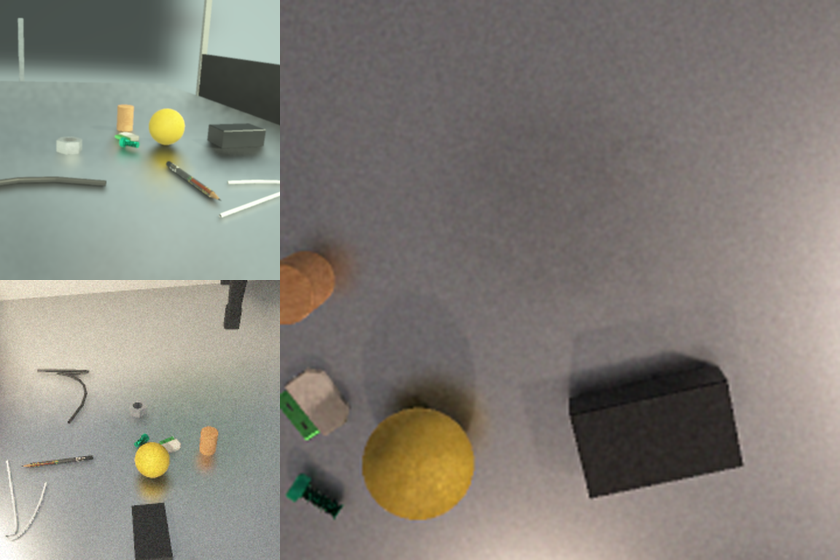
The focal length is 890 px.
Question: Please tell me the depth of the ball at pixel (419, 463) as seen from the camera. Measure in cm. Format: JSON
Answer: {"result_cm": 41}

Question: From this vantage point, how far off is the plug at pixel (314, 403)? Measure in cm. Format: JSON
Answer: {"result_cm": 46}

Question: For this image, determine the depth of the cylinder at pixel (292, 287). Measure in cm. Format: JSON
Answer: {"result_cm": 41}

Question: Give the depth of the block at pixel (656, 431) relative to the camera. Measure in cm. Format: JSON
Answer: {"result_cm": 44}

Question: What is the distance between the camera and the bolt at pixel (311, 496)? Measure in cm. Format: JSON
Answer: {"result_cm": 46}

